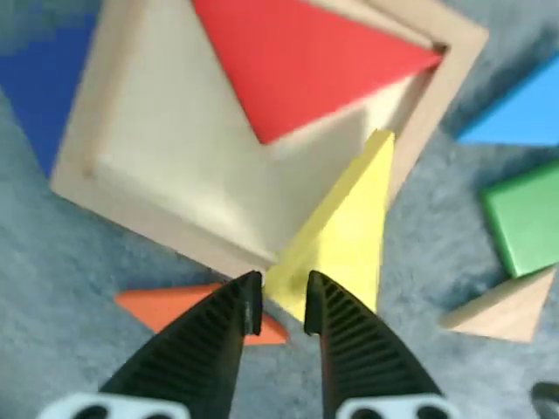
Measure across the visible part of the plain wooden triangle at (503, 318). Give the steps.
Physical span ~ 2.1 cm
Endpoints: (494, 288), (510, 340)
Apparent span = sqrt((510 - 494)**2 + (340 - 288)**2) = 54 px
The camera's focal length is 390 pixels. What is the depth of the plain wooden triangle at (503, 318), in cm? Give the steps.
Distance from the camera = focal length * physical span / apparent span = 390 * 2.1 / 54 = 15.2 cm
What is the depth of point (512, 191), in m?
0.14
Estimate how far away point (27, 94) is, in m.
0.15
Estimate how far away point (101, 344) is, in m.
0.18
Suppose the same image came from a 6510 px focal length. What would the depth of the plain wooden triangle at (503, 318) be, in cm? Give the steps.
Distance from the camera = focal length * physical span / apparent span = 6510 * 2.1 / 54 = 253.2 cm
